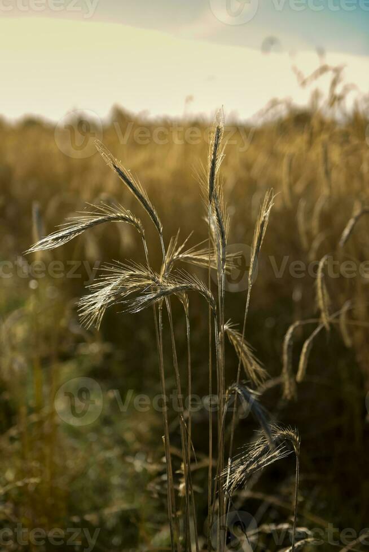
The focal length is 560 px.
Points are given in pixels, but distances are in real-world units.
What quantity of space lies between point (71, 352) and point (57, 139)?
4.03 meters

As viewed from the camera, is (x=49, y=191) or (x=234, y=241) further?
(x=49, y=191)

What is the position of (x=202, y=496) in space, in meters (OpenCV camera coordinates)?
(0.06, 0.74, 1.88)

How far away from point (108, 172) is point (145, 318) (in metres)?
1.74

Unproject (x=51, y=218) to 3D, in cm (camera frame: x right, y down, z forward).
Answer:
(-90, -39, 377)

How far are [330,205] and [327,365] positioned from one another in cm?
75

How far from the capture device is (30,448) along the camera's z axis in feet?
5.18

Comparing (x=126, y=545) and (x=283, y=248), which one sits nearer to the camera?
(x=126, y=545)

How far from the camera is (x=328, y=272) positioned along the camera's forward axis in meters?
2.13

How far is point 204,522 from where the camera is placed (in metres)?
1.74

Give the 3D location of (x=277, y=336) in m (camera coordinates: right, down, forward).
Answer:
(0.42, 0.28, 2.55)

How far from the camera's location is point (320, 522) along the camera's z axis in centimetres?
126

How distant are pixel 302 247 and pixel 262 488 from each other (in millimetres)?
1148

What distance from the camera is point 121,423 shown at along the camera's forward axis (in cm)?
224

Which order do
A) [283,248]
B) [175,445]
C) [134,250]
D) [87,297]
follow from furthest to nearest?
[134,250] → [283,248] → [175,445] → [87,297]

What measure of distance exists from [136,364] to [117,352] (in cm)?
13

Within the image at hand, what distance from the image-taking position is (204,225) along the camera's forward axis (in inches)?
125

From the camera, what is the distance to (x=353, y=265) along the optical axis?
202 cm

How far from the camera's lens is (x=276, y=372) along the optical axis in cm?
244

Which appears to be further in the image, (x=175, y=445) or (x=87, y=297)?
(x=175, y=445)

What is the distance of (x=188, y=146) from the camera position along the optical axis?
4215 mm

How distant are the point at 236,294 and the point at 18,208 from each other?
90.4 inches

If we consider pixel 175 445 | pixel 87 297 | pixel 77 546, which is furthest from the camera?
pixel 175 445
